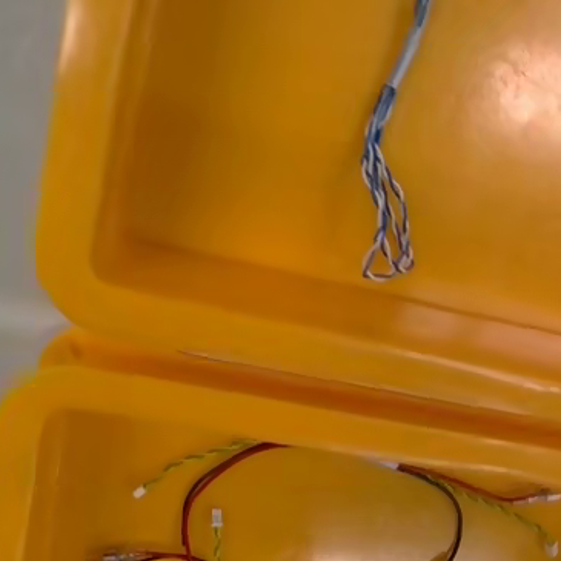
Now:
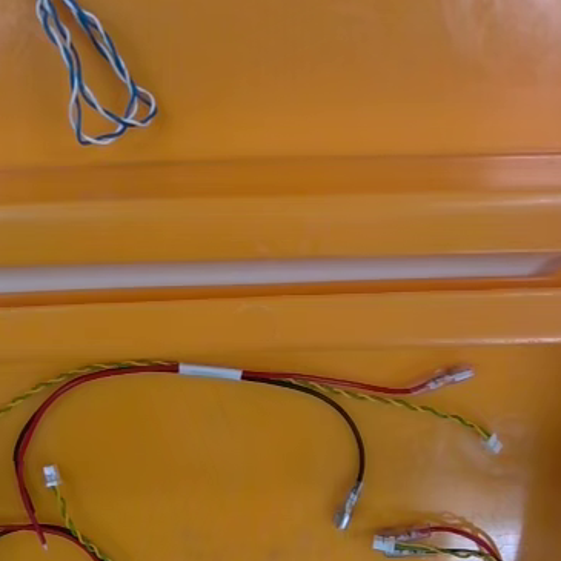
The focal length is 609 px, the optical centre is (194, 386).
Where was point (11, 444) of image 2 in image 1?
[188, 485]
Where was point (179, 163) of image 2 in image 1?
[412, 302]
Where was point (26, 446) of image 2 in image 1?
[202, 489]
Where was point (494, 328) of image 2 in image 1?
out of view
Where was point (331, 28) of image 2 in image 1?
[551, 237]
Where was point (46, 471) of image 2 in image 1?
[214, 513]
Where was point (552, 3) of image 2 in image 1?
out of view
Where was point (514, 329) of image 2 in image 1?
out of view
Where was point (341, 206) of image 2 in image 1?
out of view
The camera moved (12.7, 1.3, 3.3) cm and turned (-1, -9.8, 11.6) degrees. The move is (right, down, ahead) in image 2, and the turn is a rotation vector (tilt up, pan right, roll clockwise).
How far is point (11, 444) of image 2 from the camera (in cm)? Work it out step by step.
Match in image 1: (188, 485)
Lens distortion: small
Corrected for the turn = (188, 485) rotated by (1, 9.8, -11.6) degrees = (312, 464)
Parallax in x = 312 − 11 = 301 px
Pixels from centre = 312 − 194 = 118 px
Depth = (focal length × move right − pixels from centre × move ahead) / parallax = (609 × 12.7 − 118 × 3.3) / 301 = (7734.3 − 389.4) / 301 = 7344.9 / 301 = 24.4 cm
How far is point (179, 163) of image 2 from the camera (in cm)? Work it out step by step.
Match in image 1: (412, 302)
Lens distortion: small
Corrected for the turn = (412, 302) rotated by (1, 9.8, -11.6) degrees = (514, 227)
Parallax in x = 514 − 179 = 335 px
Pixels from centre = 514 − 194 = 320 px
Depth = (focal length × move right − pixels from centre × move ahead) / parallax = (609 × 12.7 − 320 × 3.3) / 335 = (7734.3 − 1056) / 335 = 6678.3 / 335 = 19.9 cm
